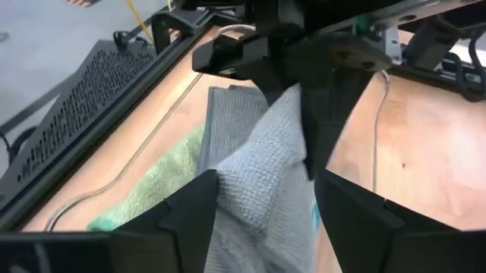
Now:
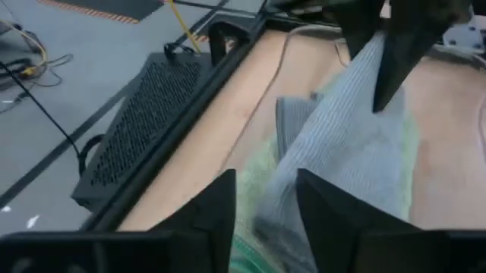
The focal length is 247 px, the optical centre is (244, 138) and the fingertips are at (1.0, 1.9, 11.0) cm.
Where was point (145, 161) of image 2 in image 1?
[64, 154]
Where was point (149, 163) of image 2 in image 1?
[69, 157]
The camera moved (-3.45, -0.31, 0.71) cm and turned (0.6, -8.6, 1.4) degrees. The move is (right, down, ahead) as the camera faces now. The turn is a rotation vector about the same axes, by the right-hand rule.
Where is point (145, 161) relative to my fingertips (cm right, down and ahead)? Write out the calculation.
Match in image 1: (64, 154)
Lens distortion: small
Without the rotation = (64, 154) rotated by (-0.6, 8.6, -1.4) degrees = (116, 159)
Disparity in x = 116 - 145 = -29 px
Pixels from centre = 116 - 244 = -128 px
Depth = (focal length * move right - pixels from centre * move ahead) / disparity = (247 * (-3.45) - (-128) * 0.71) / (-29) = (-852.15 - (-90.88)) / (-29) = -761.27 / (-29) = 26.3 cm
Right of the camera = (x - centre x) * depth / focal length = (145 - 244) * 26.3 / 247 = -10.5 cm
Down from the camera = (y - centre y) * depth / focal length = (161 - 138) * 26.3 / 247 = 2.4 cm
Offset = (right, down, depth) - fingertips = (-10.5, 2.4, 26.3) - (1.0, 1.9, 11.0) = (-11.5, 0.5, 15.3) cm
Between the fingers? no
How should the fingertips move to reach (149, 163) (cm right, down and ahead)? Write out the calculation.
Match in image 1: (69, 157)
Lens distortion: small
Without the rotation = (69, 157) rotated by (-0.6, 8.6, -1.4) degrees = (120, 161)
Disparity in x = 120 - 149 = -29 px
Pixels from centre = 120 - 244 = -124 px
Depth = (focal length * move right - pixels from centre * move ahead) / disparity = (247 * (-3.45) - (-124) * 0.71) / (-29) = (-852.15 - (-88.04)) / (-29) = -764.11 / (-29) = 26.3 cm
Right of the camera ~ -10.3 cm
Down from the camera ~ 2.7 cm
Offset = (right, down, depth) - fingertips = (-10.3, 2.7, 26.3) - (1.0, 1.9, 11.0) = (-11.3, 0.8, 15.3) cm
Between the fingers? no
